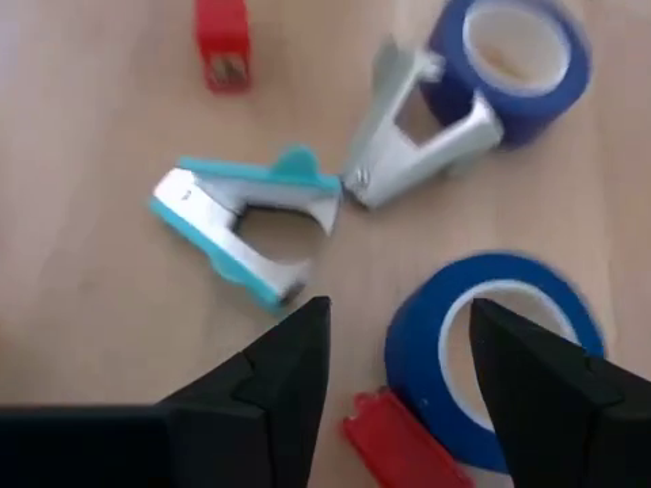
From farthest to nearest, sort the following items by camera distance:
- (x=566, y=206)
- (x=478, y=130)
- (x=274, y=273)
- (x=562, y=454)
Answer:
(x=566, y=206)
(x=478, y=130)
(x=274, y=273)
(x=562, y=454)

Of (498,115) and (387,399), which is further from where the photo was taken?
(498,115)

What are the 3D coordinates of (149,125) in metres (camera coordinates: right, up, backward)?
(-0.059, 0.041, -0.155)

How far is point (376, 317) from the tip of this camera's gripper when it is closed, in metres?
0.034

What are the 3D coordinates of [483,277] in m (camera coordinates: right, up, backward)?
(0.046, -0.010, -0.126)

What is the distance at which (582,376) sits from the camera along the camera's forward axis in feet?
0.210

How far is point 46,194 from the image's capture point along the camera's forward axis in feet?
0.470

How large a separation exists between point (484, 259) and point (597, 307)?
0.194 ft

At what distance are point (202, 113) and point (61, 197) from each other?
52 millimetres

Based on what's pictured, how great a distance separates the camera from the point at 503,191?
163mm

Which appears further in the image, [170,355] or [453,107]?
[453,107]

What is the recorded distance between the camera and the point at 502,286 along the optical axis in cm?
12.6

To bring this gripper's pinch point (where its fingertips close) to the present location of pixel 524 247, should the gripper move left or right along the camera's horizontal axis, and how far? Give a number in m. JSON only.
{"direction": "right", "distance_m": 0.053}

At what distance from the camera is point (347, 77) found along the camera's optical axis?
6.76 inches

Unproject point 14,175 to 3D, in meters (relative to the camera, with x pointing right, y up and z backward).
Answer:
(-0.096, 0.021, -0.144)

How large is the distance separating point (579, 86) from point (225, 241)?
0.136m

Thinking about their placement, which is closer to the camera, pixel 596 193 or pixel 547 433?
pixel 547 433

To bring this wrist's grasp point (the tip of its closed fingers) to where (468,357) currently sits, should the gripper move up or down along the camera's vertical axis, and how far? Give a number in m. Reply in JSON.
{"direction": "down", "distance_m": 0.019}

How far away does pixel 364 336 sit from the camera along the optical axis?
0.139 m

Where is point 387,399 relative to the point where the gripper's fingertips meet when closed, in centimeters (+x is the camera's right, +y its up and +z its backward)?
(-0.2, -2.6, -1.7)

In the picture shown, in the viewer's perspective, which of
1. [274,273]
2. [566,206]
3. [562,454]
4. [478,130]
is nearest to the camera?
[562,454]

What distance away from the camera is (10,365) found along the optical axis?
0.415ft

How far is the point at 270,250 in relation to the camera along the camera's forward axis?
0.145 metres

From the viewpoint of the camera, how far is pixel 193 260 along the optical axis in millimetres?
141

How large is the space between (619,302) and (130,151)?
0.590ft

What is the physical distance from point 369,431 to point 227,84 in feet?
0.416

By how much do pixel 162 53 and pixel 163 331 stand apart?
10.1 cm
